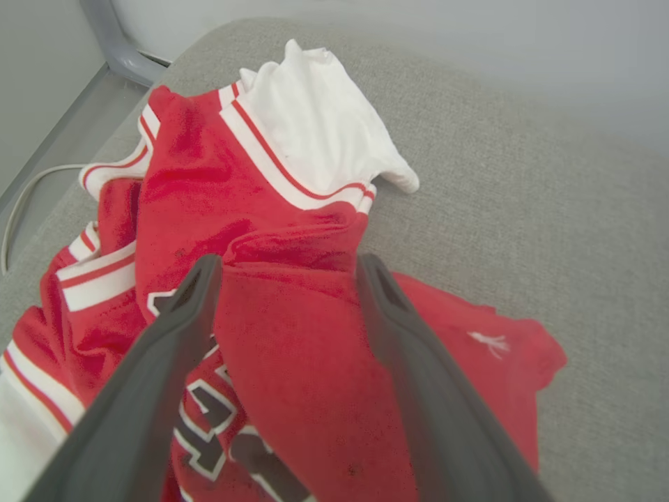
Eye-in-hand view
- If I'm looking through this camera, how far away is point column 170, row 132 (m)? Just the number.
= 0.158
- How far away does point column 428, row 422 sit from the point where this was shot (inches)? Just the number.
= 2.5
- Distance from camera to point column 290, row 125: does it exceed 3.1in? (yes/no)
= Yes
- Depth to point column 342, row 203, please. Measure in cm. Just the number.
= 15.6
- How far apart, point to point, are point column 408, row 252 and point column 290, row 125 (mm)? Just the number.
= 93
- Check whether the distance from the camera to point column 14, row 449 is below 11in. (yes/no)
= Yes
